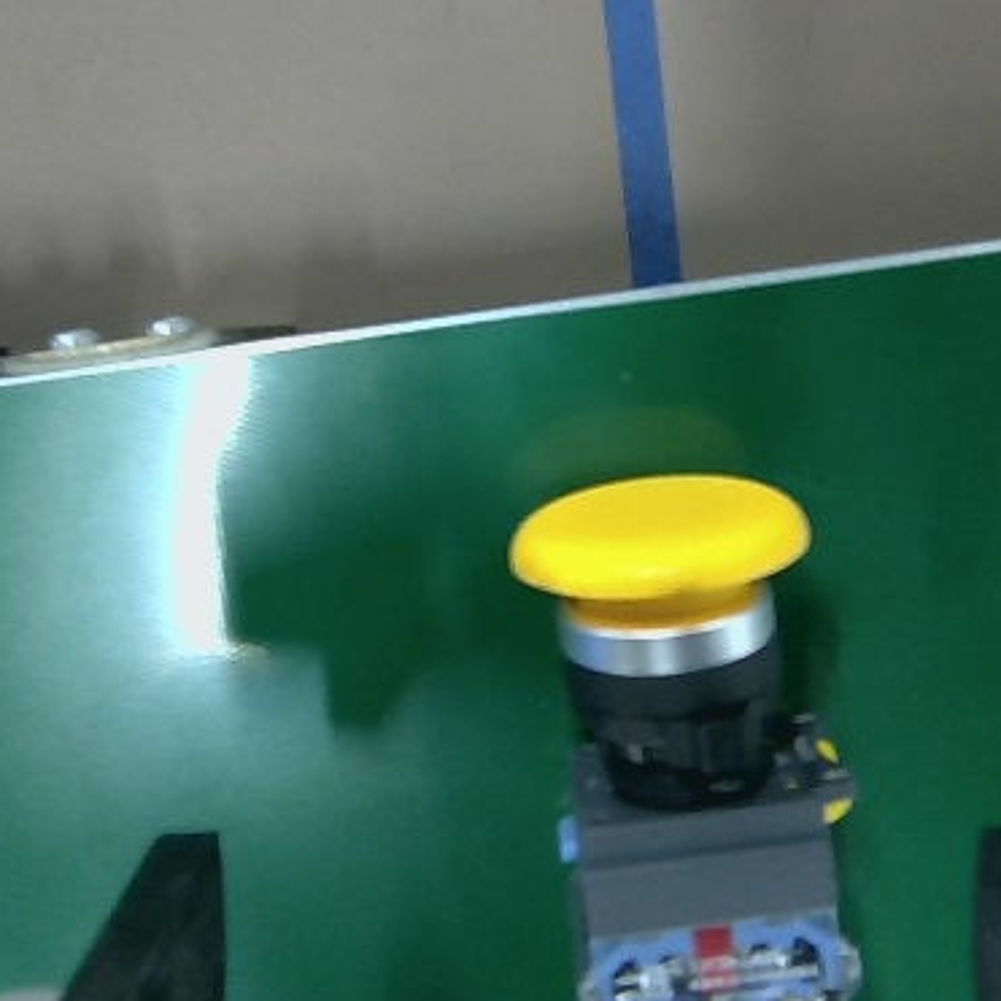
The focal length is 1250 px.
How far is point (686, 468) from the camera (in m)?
0.19
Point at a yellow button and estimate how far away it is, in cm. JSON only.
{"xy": [648, 538], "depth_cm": 17.3}
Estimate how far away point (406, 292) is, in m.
0.25
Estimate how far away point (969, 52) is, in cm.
24.9
